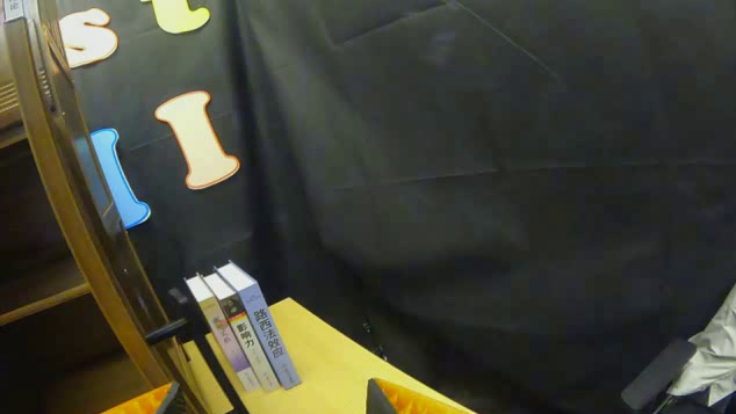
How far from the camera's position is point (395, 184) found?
30.18 inches

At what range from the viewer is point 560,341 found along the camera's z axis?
1.963ft

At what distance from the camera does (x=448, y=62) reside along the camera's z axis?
616 mm

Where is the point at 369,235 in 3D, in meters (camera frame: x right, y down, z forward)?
(0.005, 0.074, 0.839)

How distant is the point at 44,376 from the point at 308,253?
0.814 m

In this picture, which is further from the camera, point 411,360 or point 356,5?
point 411,360

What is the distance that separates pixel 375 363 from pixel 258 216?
64.8 centimetres

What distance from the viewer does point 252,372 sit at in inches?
21.99

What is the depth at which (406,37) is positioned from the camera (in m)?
0.657

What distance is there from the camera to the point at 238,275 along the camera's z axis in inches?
22.57

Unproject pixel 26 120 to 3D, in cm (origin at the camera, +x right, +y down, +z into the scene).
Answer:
(-13.7, -4.5, 10.0)

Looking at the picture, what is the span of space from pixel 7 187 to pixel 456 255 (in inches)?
33.10

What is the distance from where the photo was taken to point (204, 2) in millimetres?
968

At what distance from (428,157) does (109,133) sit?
78.0 centimetres

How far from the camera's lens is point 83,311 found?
0.504 meters

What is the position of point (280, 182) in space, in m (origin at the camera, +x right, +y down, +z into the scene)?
(-0.253, -0.082, 1.052)

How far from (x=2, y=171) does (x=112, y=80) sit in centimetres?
55.8

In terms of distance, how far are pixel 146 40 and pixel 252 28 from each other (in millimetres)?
331

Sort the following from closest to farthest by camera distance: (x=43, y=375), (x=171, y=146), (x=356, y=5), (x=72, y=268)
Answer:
1. (x=72, y=268)
2. (x=43, y=375)
3. (x=356, y=5)
4. (x=171, y=146)

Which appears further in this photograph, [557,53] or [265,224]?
[265,224]

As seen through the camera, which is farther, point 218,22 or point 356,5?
point 218,22

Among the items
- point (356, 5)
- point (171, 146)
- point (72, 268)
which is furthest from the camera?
point (171, 146)

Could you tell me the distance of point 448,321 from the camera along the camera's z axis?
0.758 meters
